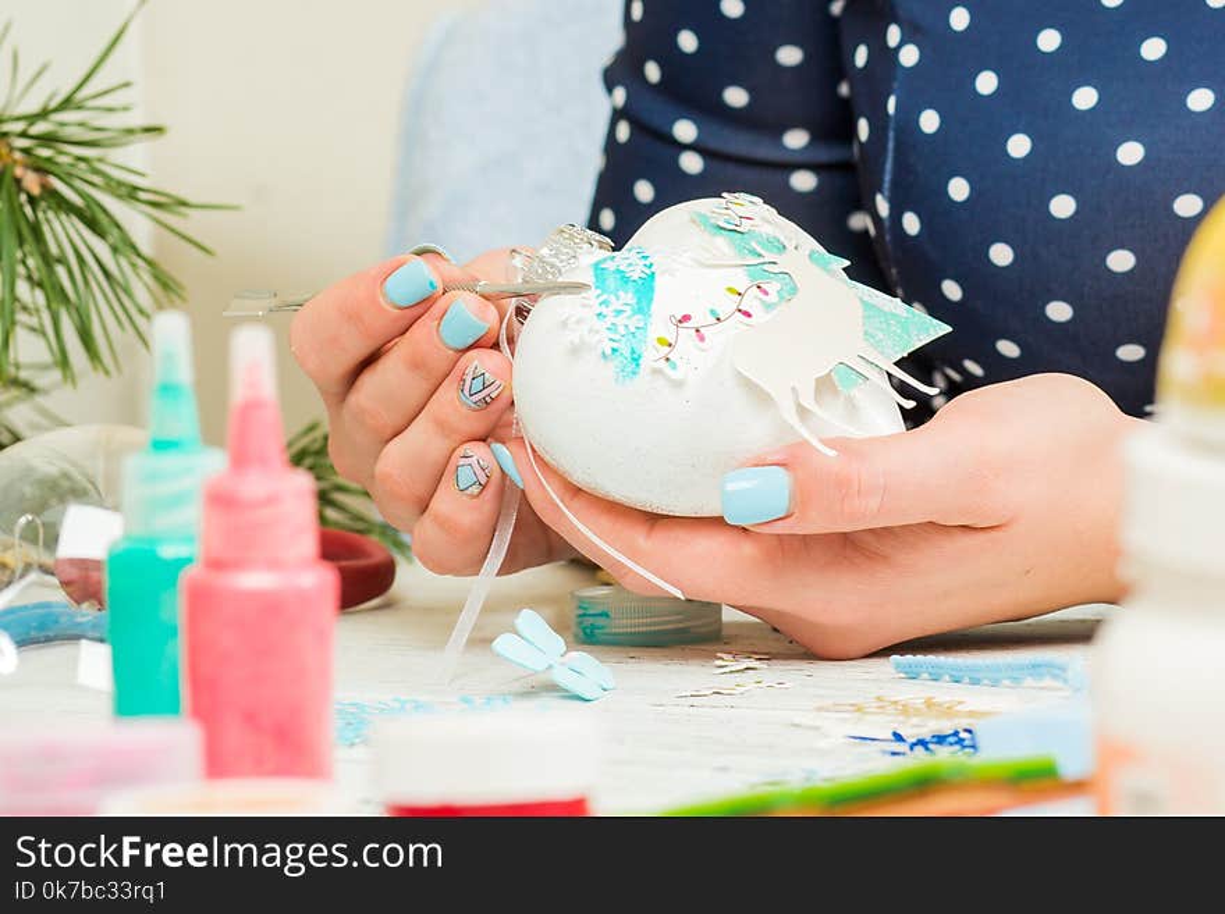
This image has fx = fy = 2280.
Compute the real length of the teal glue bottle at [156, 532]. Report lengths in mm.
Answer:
93
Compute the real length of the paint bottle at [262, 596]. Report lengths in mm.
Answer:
94
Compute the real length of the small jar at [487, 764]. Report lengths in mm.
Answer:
47
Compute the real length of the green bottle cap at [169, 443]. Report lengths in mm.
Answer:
51
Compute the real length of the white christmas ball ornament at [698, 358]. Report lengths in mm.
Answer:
131
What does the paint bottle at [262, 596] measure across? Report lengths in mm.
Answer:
32
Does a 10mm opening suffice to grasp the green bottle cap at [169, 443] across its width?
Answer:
no
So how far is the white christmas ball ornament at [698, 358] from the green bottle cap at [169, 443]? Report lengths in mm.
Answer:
211
